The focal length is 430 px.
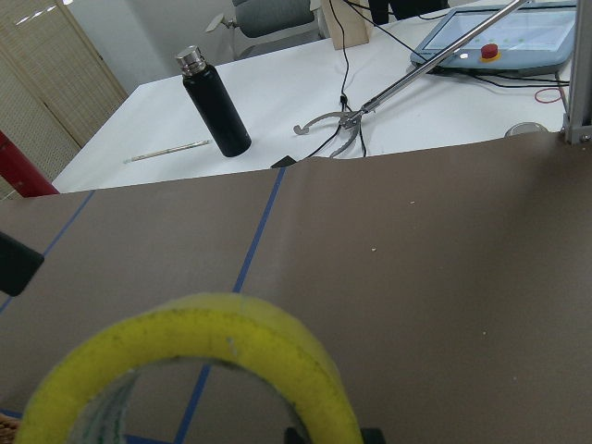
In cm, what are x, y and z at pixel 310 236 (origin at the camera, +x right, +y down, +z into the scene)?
(1.8, 2.0, 53.0)

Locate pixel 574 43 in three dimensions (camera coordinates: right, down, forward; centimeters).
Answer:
(27.1, -17.3, 41.3)

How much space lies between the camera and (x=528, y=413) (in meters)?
0.32

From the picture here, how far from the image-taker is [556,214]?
429 millimetres

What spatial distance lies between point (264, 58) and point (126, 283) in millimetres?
888

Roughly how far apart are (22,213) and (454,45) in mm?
916

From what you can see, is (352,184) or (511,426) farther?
(352,184)

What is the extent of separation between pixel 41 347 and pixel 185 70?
0.54 m

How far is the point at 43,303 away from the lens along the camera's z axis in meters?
0.62

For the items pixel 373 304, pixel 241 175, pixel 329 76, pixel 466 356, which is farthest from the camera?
pixel 329 76

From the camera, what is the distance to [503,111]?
2.388ft

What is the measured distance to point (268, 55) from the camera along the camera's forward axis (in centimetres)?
126.4

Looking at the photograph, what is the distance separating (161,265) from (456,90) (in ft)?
2.06

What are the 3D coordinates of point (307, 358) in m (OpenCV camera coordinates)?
(0.003, 0.041, 0.125)

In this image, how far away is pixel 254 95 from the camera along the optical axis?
3.620 ft

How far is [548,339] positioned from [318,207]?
29.9 cm

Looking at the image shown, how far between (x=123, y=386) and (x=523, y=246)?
1.302 feet

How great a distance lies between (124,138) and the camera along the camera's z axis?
1.21m

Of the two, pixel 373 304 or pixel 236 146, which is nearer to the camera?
pixel 373 304

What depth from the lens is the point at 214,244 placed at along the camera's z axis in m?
0.58

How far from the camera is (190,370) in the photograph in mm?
452

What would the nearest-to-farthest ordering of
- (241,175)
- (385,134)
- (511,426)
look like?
(511,426)
(241,175)
(385,134)

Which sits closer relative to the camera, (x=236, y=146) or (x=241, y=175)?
(x=241, y=175)
